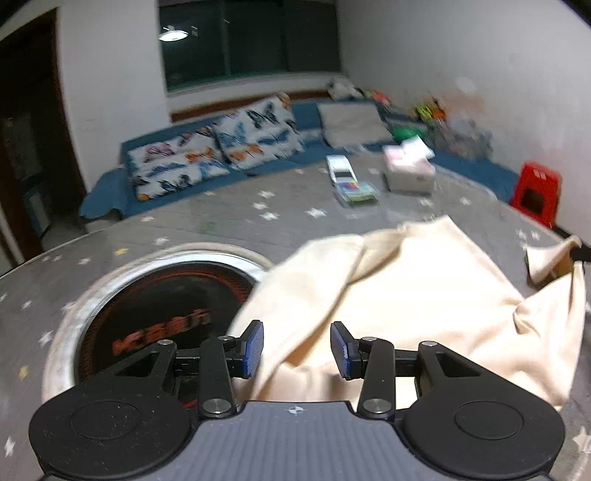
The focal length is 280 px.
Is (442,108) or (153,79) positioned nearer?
(153,79)

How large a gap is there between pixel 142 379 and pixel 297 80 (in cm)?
302.2

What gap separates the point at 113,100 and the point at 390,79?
2527mm

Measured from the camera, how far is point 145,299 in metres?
0.295

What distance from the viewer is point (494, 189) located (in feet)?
4.132

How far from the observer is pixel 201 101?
6.777ft

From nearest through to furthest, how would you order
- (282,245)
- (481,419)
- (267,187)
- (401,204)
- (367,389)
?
1. (481,419)
2. (367,389)
3. (282,245)
4. (401,204)
5. (267,187)

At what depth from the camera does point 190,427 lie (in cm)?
5.0

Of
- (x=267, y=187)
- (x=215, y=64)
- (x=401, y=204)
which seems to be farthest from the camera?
(x=215, y=64)

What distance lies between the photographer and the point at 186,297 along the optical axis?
295 millimetres

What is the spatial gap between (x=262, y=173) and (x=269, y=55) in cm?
182.1

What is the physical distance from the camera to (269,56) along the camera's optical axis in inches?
93.17

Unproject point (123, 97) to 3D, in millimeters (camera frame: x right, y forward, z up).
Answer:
(-1257, 1436, 1178)

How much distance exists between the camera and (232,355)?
97 mm

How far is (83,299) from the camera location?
29.6cm

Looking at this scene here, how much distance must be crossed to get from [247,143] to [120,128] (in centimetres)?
99.3

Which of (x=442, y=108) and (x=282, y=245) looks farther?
(x=442, y=108)

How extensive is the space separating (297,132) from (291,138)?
9.2 cm

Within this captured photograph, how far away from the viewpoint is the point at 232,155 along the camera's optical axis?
1786 mm

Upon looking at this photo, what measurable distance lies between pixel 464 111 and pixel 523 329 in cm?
233.5

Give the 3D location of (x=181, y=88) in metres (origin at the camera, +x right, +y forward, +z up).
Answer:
(-1.118, 2.104, 1.659)

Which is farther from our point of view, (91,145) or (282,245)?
(91,145)

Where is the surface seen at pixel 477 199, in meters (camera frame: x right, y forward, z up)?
(0.352, 0.443, 0.118)
